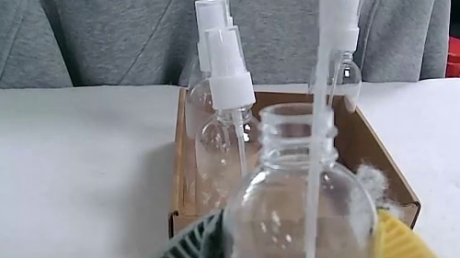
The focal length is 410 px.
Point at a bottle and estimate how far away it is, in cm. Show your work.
Position in the image: (263, 226)
Opposite edges: (223, 229), (373, 229)
Size in the image = 373 − 223 = 150 px
Real size ≈ 4.1 cm
Depth = focal length × real size / size in the image = 410 × 4.1 / 150 = 11.2 cm
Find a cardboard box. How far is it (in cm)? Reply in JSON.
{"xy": [358, 143], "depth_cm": 38.3}
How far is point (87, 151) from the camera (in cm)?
40.2
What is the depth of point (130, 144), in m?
0.417
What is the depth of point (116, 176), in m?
0.372
